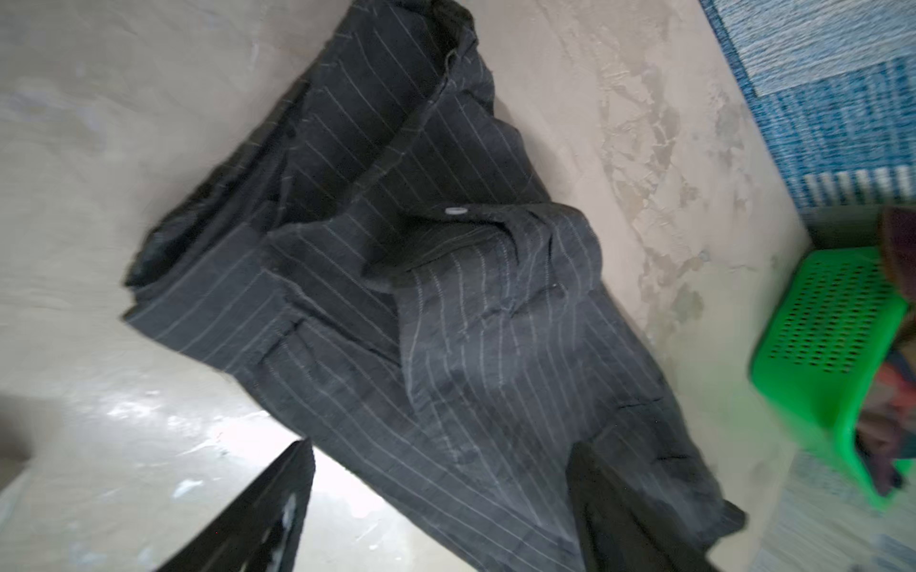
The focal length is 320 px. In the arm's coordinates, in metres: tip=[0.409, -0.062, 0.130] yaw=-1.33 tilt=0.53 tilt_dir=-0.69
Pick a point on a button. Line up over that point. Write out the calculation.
Button: at (454, 210)
Where the gripper would land: (362, 345)
Gap right in the image ≈ 0.043 m
Gap up in the image ≈ 0.071 m
Image right, in the arm's axes = (cos(yaw), sin(yaw)) = (cos(-1.33), sin(-1.33)) = (0.238, -0.971)
Image up, in the arm's axes = (-sin(yaw), cos(yaw)) = (0.971, 0.238)
Move = gap right × image right + gap up × image up = 0.043 × (0.238, -0.971) + 0.071 × (0.971, 0.238) = (0.079, -0.025) m
Goal = tip + move = (0.409, -0.062) + (0.079, -0.025) = (0.488, -0.087) m
Length of the move = √(0.079² + (-0.025)²) = 0.083 m
Lined up already (within 0.02 m)? 0.083 ≥ 0.02, so no
